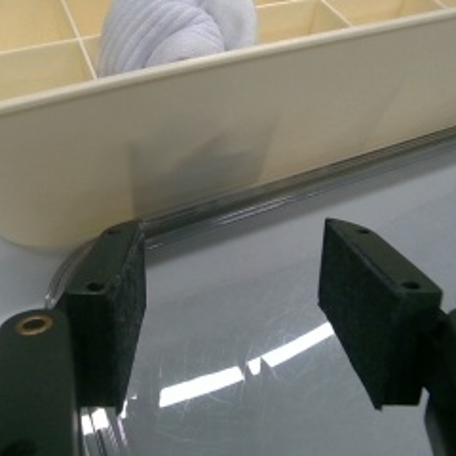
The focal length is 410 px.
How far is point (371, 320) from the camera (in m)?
0.08
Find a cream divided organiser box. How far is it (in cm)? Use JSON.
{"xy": [75, 151], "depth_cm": 12.4}
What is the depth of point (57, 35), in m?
0.22
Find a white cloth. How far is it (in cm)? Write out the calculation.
Location: (160, 33)
Endpoints: (101, 38), (255, 38)
Size in the image = 255 - 101 = 154 px
Actual size ≈ 5.8 cm
Distance = focal length * actual size / size in the image = 410 * 5.8 / 154 = 15.4 cm
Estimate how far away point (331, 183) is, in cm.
19.4
